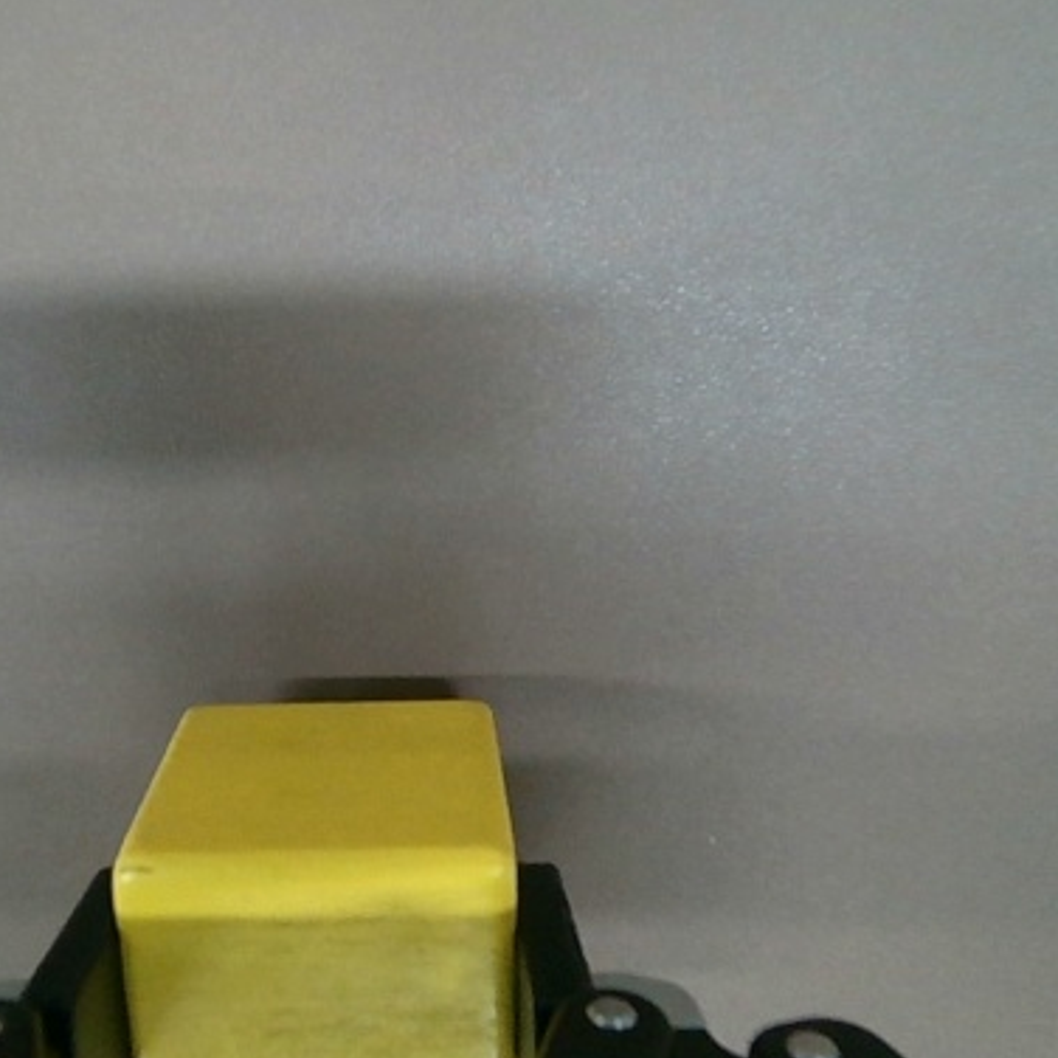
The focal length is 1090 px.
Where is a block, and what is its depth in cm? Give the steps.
Location: (316, 972)
Edge pixels: (123, 949), (514, 939)
Size in pixels = √((514 - 123)² + (949 - 939)²) = 391 px
Physical size ≈ 4.7 cm
Depth = focal length × physical size / size in pixels = 1090 × 4.7 / 391 = 13.1 cm
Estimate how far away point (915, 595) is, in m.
0.17
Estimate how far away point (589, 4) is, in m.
0.16
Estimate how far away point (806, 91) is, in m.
0.16
